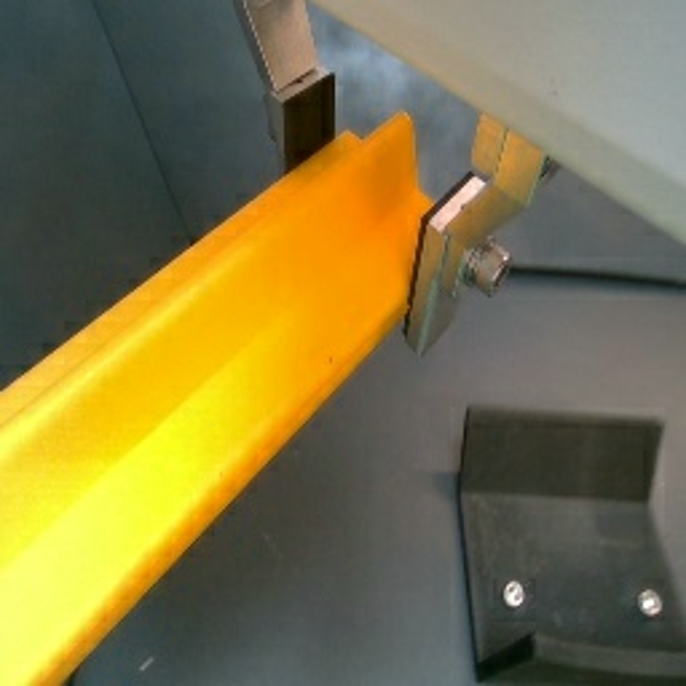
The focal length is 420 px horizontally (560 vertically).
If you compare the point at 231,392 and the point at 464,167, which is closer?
the point at 231,392

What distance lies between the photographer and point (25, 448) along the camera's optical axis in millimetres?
90

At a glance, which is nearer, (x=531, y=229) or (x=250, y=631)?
(x=250, y=631)

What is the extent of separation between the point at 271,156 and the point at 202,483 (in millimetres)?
274

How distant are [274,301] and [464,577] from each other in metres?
0.194

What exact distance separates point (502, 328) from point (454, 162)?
0.107m

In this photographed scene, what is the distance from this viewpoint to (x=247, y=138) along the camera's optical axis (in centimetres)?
33.4

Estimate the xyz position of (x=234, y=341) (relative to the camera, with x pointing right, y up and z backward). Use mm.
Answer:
(-26, 1, -108)

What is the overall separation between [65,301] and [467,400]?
0.870ft

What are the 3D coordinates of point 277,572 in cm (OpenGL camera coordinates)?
(-3.3, -9.8, -24.1)

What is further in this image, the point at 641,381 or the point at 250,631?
the point at 641,381

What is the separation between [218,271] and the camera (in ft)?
0.353

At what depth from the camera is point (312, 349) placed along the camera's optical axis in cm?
11.2

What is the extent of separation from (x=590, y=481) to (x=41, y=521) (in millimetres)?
280

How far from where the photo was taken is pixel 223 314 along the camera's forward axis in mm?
108

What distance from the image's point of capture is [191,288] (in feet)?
0.344

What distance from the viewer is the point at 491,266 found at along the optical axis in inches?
4.12

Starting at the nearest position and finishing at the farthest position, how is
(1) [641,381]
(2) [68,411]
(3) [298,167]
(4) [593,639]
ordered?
(2) [68,411] → (3) [298,167] → (4) [593,639] → (1) [641,381]

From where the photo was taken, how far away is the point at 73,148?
0.278 meters

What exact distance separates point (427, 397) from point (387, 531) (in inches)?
3.12

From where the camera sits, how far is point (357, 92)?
33.1 cm

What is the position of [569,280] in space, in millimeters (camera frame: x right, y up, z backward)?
(200, 42, -355)

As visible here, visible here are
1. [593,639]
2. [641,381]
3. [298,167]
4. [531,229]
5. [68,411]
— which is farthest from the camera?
[531,229]
